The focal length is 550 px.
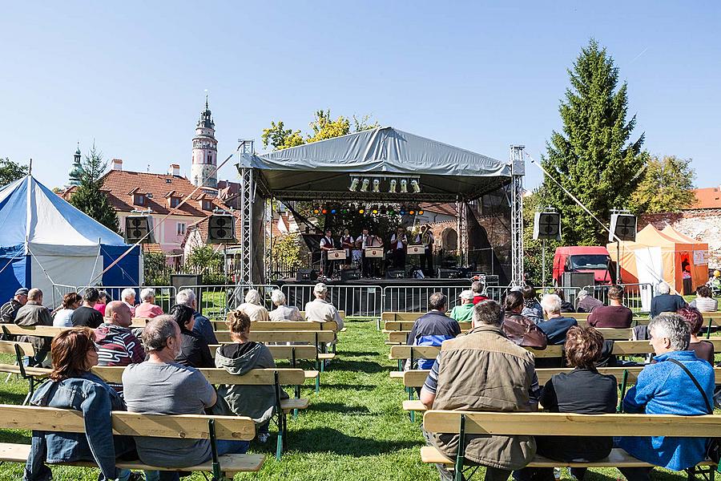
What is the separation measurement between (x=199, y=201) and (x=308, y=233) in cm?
3536

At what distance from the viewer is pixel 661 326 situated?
122 inches

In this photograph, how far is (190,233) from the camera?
35.0m

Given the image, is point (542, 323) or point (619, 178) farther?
point (619, 178)

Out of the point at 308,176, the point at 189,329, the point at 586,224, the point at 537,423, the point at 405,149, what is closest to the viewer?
the point at 537,423

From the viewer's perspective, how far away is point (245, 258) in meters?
11.9

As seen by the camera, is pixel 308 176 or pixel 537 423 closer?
pixel 537 423

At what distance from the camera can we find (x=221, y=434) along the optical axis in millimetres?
2713

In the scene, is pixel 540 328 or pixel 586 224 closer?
pixel 540 328

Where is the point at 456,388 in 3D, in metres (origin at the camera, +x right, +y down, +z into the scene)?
(0.49, 0.76, 2.82)

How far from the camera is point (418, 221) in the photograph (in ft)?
62.2

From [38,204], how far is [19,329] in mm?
8428

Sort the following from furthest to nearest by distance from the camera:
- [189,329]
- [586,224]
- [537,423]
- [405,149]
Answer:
[586,224]
[405,149]
[189,329]
[537,423]

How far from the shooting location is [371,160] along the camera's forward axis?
11.7 metres

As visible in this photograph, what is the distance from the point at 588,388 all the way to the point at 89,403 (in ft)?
8.27

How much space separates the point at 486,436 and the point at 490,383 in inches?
10.7

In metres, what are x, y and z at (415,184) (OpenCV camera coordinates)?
(1.26, -1.28, 12.52)

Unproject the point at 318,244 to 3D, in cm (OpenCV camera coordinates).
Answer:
(-134, 14, 1733)

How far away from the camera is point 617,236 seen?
1189 centimetres

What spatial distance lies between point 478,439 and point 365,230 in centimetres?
1372

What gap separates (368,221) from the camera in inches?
768

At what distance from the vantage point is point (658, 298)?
7008 millimetres

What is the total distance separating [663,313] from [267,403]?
2738mm
